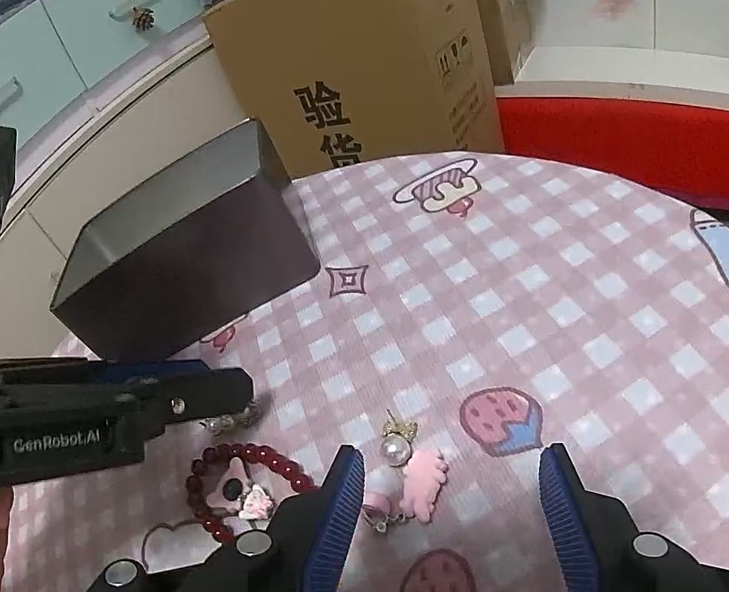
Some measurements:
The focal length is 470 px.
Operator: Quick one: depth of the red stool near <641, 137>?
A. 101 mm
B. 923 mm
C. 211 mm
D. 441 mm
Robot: B
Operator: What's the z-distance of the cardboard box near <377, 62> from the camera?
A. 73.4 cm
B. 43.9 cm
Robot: A
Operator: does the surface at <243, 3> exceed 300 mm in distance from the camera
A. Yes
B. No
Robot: A
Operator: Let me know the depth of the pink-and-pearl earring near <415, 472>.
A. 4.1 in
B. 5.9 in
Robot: B
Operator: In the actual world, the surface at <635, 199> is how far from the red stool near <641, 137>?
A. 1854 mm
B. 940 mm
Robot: B
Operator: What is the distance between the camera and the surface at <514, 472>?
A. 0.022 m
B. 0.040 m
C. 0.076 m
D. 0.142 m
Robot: D
